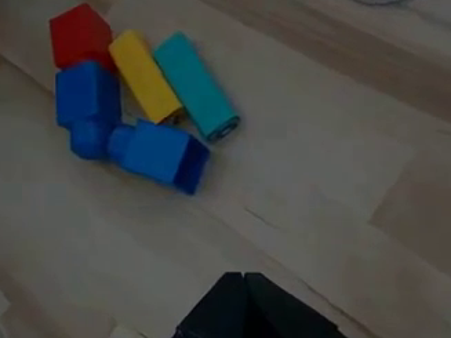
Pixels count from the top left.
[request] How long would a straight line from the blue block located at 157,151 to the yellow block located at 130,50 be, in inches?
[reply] Roughly 3.4 inches in a straight line.
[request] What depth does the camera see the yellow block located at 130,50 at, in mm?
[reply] It's 301 millimeters away.
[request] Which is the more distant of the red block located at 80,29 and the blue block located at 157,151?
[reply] The red block is the more distant one.
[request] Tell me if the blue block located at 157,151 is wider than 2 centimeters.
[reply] yes
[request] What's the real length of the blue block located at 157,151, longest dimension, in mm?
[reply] Estimated 59 millimeters.
